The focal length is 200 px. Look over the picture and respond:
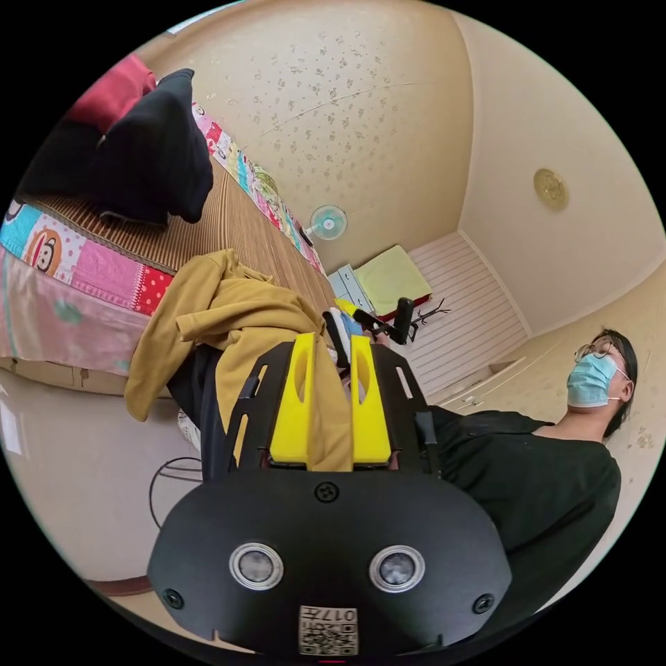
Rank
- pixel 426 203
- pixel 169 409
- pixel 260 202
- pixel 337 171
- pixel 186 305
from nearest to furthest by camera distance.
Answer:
1. pixel 186 305
2. pixel 169 409
3. pixel 260 202
4. pixel 337 171
5. pixel 426 203

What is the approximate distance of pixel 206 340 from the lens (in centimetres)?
28.1

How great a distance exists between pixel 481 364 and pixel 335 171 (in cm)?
320.5

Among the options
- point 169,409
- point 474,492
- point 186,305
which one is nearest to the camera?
point 474,492

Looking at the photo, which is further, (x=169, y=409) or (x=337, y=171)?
(x=337, y=171)

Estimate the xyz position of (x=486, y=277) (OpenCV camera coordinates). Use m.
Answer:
(2.611, -1.073, 2.701)

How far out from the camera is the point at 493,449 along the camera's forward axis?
219 mm

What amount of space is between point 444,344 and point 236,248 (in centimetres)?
298.7

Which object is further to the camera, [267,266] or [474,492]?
[267,266]

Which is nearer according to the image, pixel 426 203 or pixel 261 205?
pixel 261 205

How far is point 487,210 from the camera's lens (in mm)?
2023

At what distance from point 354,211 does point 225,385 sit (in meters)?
2.545

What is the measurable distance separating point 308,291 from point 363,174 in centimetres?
167.3

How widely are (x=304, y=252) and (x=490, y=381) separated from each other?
7.178ft

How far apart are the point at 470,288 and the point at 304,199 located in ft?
9.333

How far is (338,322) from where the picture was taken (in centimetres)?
116.5

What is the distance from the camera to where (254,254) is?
2.134 feet

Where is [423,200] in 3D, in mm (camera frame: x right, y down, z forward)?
(1245, -1967, 2214)

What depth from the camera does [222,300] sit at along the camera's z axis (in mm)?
318

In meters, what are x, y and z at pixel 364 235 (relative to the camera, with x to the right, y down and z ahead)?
(0.406, -1.482, 2.565)

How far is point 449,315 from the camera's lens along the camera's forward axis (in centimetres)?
279.6

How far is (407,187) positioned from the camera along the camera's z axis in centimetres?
195.7

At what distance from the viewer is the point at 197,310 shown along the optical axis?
29.6cm
